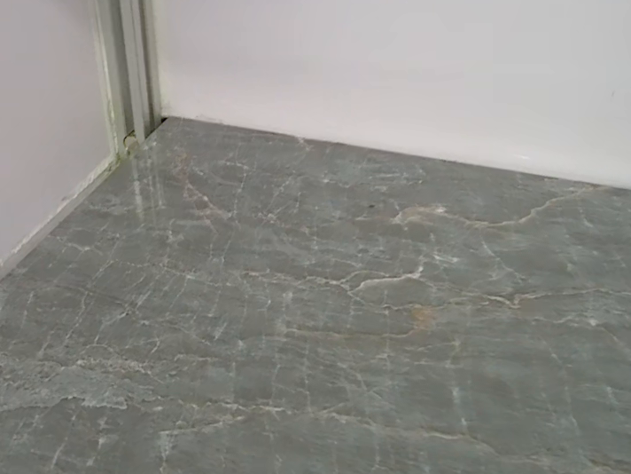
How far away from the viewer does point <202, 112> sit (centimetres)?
about 49.7 cm
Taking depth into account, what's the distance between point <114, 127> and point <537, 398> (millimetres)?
about 356 mm
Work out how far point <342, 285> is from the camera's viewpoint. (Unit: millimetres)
about 327 mm
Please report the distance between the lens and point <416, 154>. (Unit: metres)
about 0.458 m
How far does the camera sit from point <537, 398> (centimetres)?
about 27.7 cm
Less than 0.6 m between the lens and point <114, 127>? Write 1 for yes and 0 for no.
1
